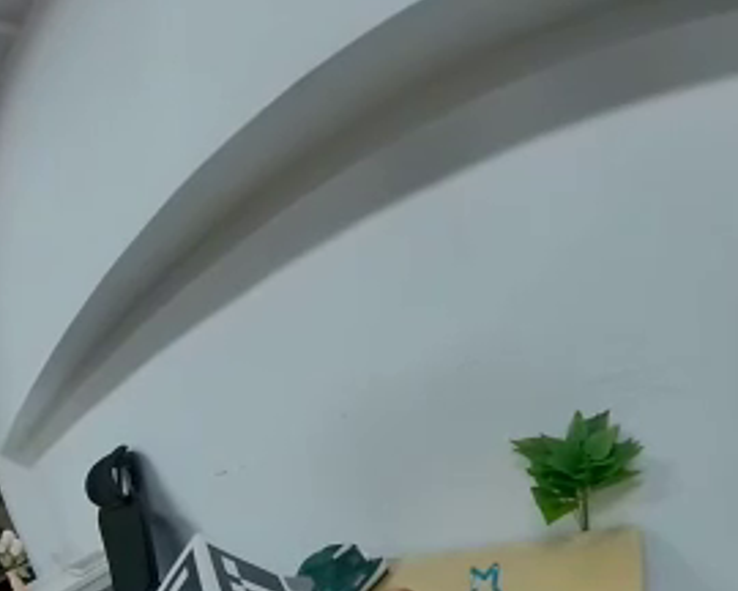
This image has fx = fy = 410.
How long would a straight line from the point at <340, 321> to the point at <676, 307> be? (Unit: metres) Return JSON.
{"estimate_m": 0.551}
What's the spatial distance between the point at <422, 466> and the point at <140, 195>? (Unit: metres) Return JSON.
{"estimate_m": 0.746}
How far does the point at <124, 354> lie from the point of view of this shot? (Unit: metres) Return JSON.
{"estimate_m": 1.267}
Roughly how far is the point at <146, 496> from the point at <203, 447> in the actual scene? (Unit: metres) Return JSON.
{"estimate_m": 0.500}
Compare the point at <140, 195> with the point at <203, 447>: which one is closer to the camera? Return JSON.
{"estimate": "point at <140, 195>"}
